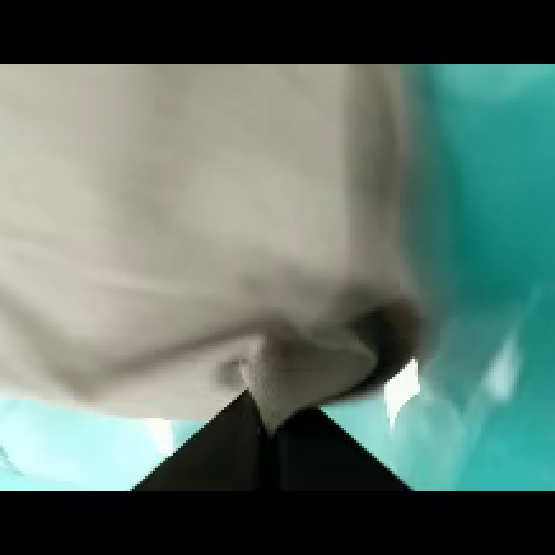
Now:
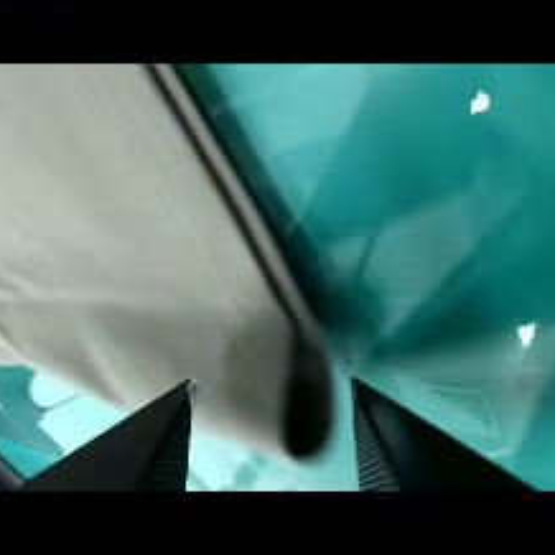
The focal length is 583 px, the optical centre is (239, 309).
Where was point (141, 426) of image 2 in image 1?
on the gripper
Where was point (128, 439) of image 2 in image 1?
on the gripper
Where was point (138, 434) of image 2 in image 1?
on the gripper
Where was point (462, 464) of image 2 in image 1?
on the gripper
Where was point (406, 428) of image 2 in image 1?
on the gripper
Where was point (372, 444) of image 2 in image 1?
on the gripper
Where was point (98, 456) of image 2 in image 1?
on the gripper
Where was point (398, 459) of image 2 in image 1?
on the gripper
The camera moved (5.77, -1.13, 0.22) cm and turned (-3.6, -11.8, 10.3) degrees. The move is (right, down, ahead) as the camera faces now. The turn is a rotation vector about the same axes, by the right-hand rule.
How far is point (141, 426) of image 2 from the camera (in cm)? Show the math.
Match in image 1: it moves with the camera, so can't triangulate
Estimated depth ≈ 13.1 cm
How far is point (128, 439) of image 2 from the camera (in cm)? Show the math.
Match in image 1: it moves with the camera, so can't triangulate
Estimated depth ≈ 12.4 cm
